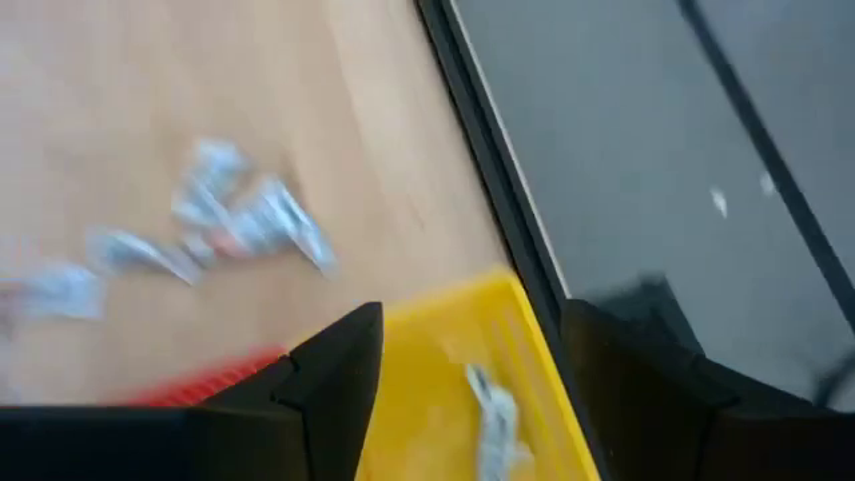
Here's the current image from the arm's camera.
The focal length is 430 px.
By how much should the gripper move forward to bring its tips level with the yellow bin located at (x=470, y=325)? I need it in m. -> 0.128 m or so.
